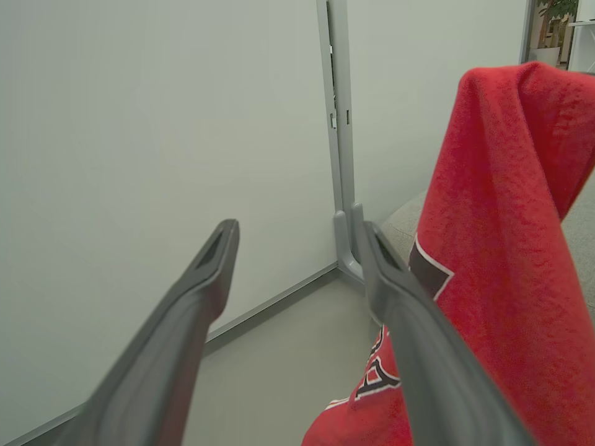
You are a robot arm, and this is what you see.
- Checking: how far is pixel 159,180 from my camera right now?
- It's 56.2 cm away.
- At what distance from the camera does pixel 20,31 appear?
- About 38.5 cm from the camera.
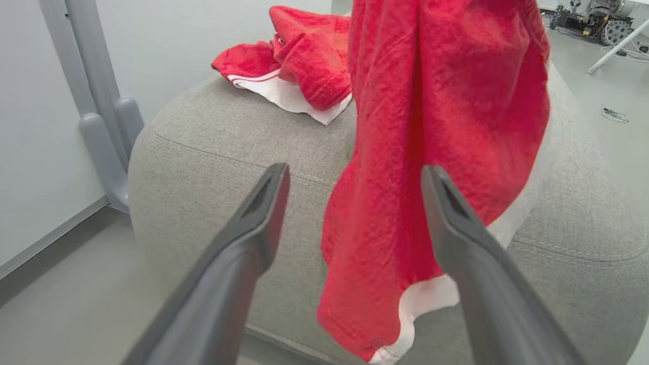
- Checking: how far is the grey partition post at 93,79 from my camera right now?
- It's 55.9 cm away.
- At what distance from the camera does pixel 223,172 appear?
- About 32.6 cm from the camera.
